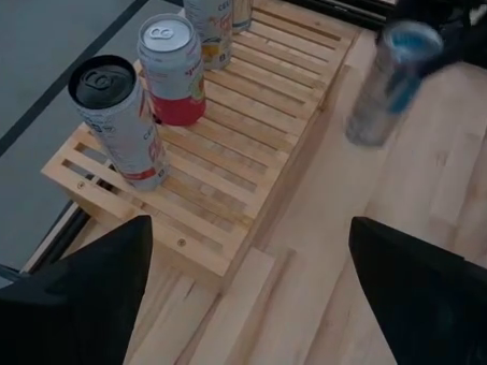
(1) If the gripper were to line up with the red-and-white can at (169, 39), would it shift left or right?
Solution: Left.
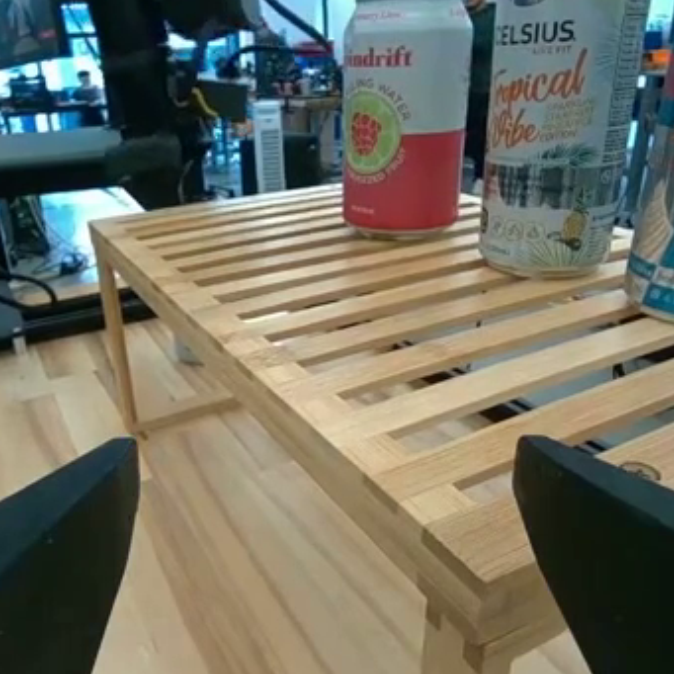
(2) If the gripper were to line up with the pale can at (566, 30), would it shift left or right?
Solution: Right.
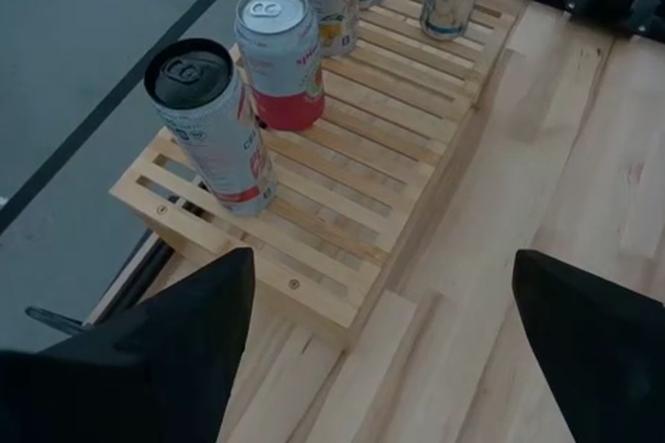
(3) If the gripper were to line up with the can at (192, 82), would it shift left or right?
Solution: Left.
